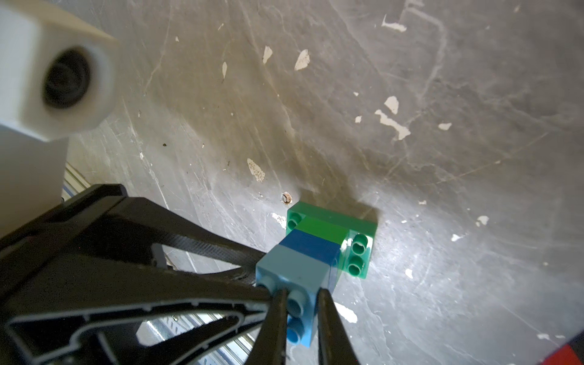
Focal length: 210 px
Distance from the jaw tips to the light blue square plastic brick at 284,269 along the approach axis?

Ignoring sideways offset, the light blue square plastic brick at 284,269 is ahead of the fingertips along the approach axis by 0.006 meters.

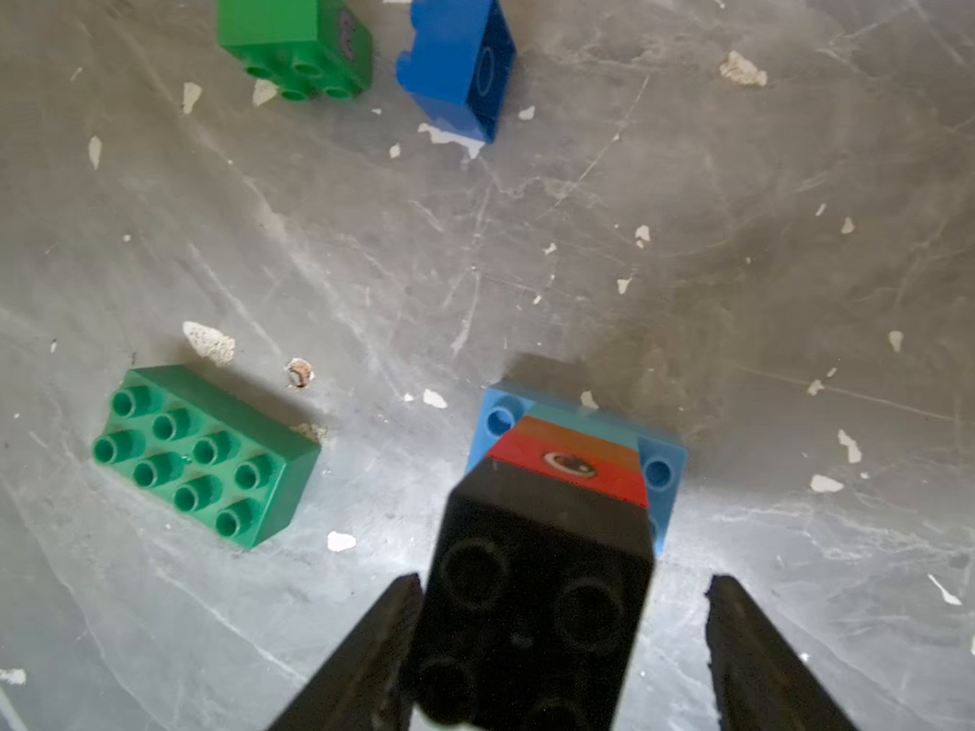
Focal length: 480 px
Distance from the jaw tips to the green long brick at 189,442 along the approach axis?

Ignoring sideways offset, the green long brick at 189,442 is ahead of the fingertips along the approach axis by 0.064 meters.

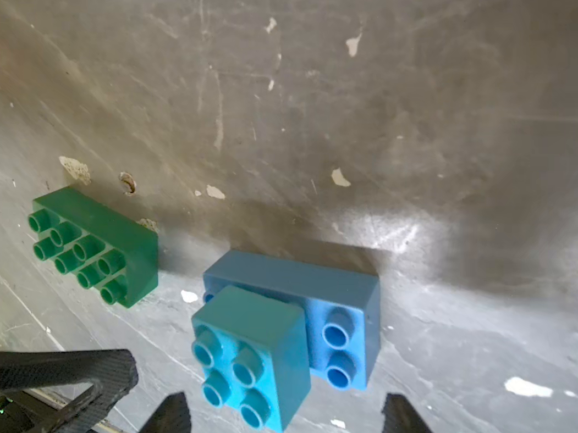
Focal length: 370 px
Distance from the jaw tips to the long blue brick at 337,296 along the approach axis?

Ignoring sideways offset, the long blue brick at 337,296 is ahead of the fingertips along the approach axis by 0.034 meters.

